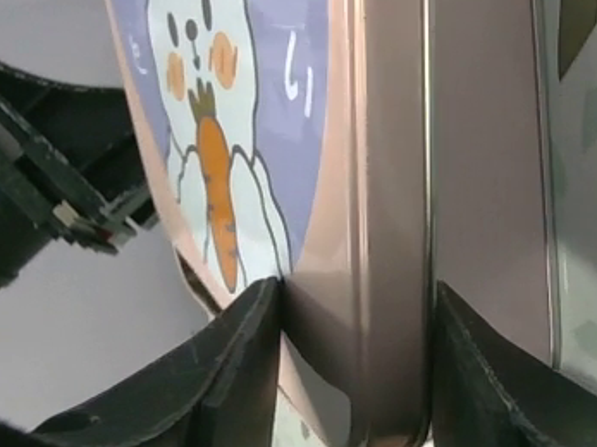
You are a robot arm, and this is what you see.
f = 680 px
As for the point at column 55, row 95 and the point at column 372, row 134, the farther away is the point at column 55, row 95.
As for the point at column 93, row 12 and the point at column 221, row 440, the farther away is the point at column 93, row 12.
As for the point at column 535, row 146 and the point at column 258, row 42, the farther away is the point at column 535, row 146.
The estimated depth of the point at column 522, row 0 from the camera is six inches.
